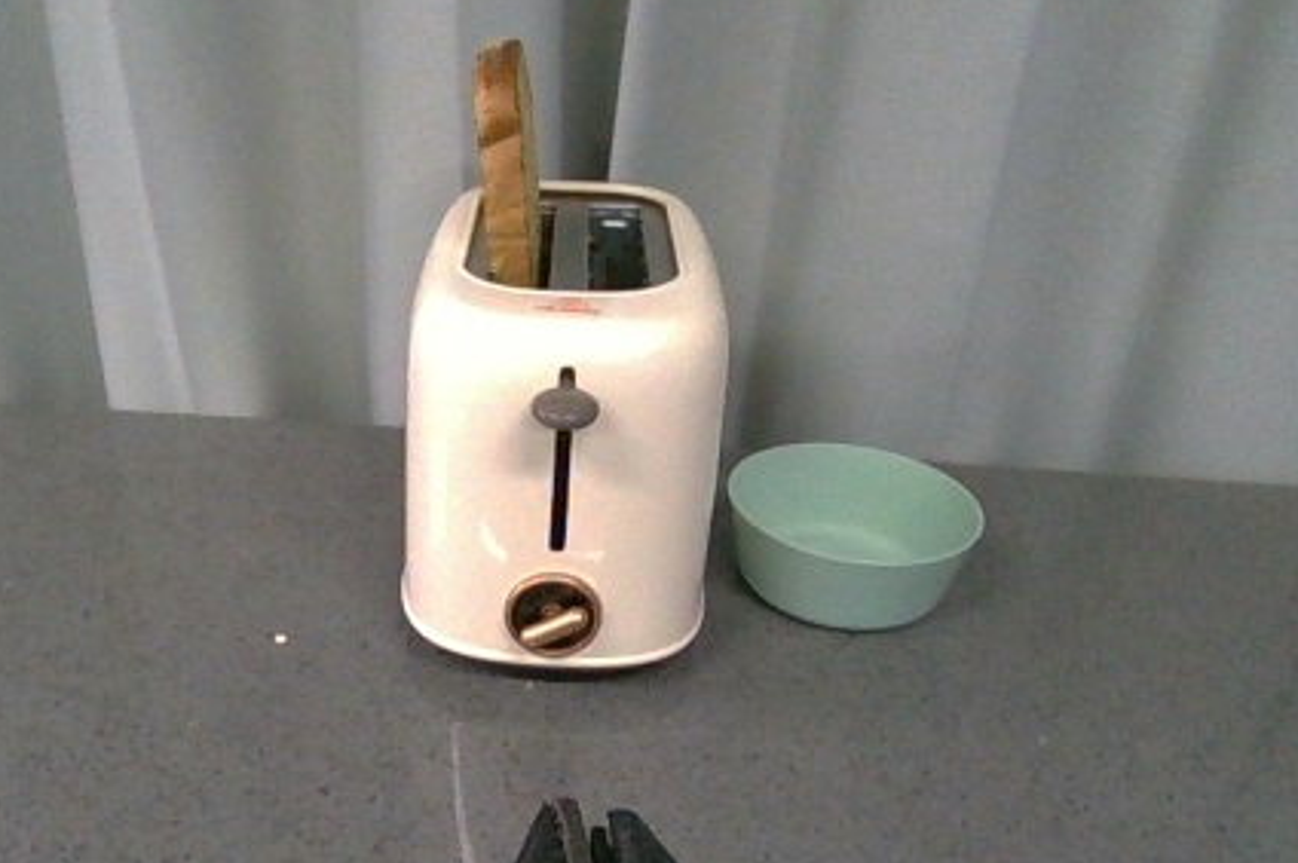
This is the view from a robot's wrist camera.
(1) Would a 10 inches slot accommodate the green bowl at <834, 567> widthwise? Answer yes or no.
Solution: Yes.
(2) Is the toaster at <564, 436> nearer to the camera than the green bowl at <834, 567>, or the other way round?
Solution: The toaster.
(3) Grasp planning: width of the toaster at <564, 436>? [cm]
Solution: 12.2 centimetres.
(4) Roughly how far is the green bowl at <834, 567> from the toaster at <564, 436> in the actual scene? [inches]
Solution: 6.2 inches.
